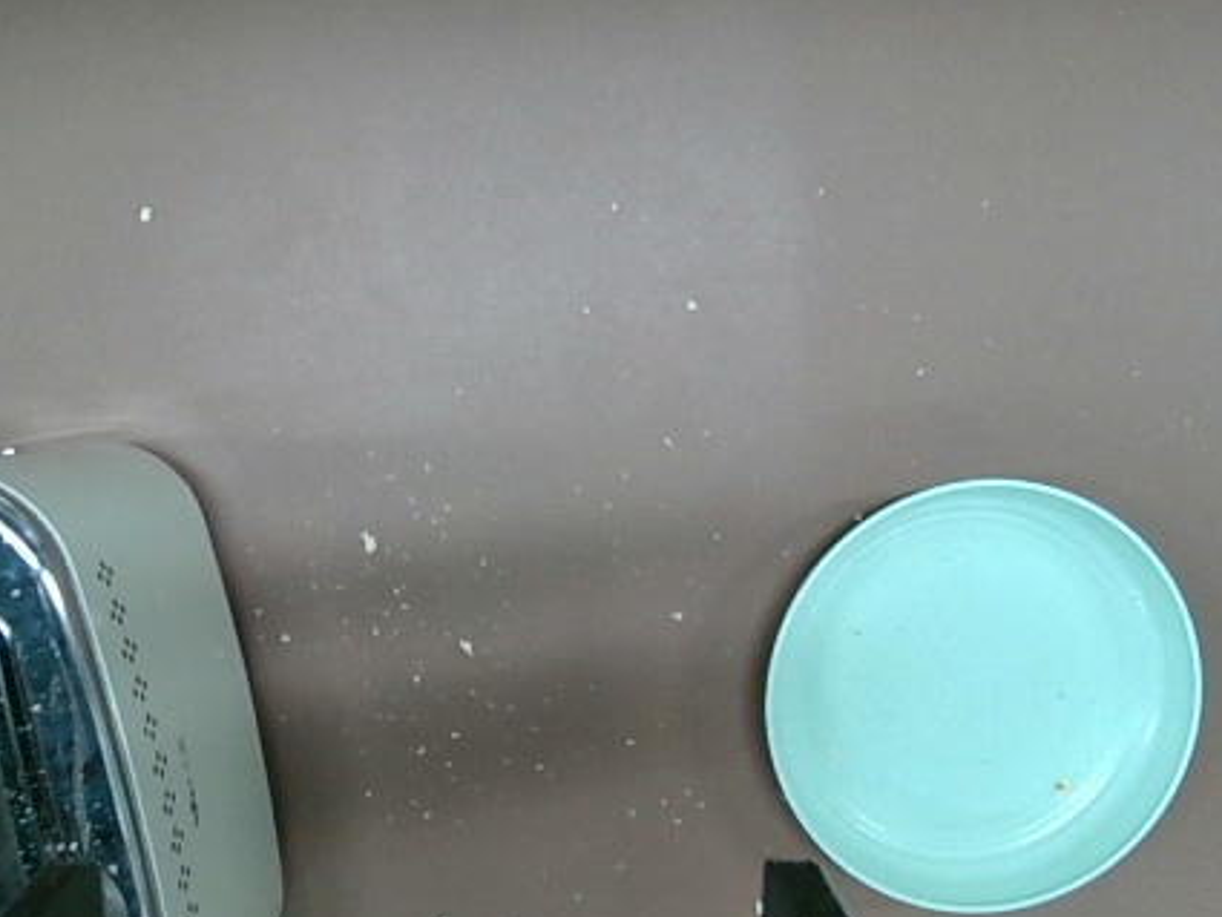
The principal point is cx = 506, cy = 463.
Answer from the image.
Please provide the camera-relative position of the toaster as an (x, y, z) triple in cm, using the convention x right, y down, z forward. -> (-14.9, 4.8, 32.8)
